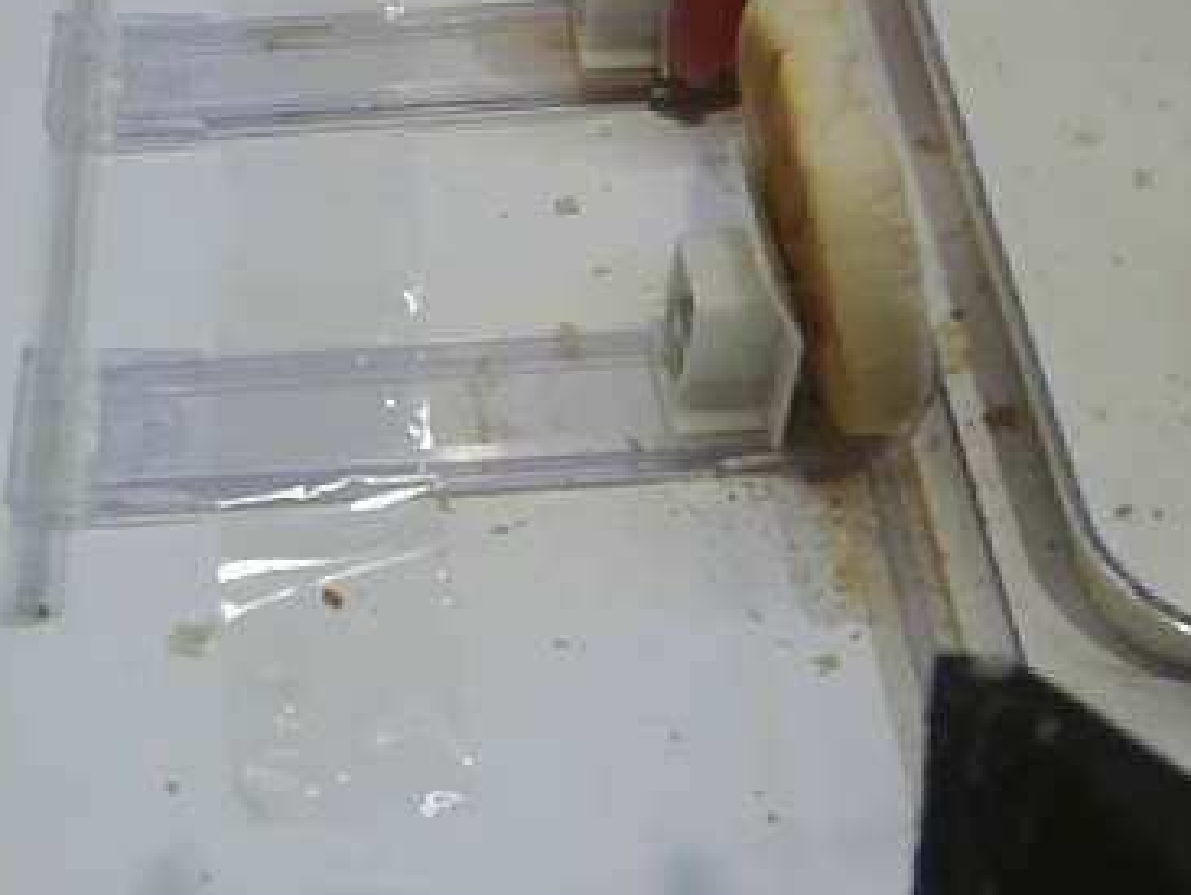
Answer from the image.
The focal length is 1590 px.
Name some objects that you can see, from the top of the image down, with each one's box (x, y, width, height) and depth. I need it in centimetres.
white plastic block: [664, 225, 140, 224]; 29.3 cm
clear tape: [215, 491, 260, 332]; 30.0 cm

